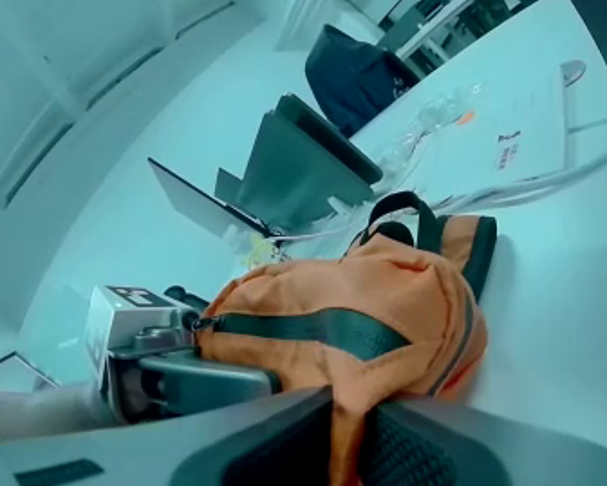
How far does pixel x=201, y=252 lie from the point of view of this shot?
295 cm
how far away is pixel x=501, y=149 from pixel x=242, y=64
395 cm
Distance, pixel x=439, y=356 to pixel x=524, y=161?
22 cm
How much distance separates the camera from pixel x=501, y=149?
24 cm
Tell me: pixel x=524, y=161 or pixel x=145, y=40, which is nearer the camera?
Pixel x=524, y=161
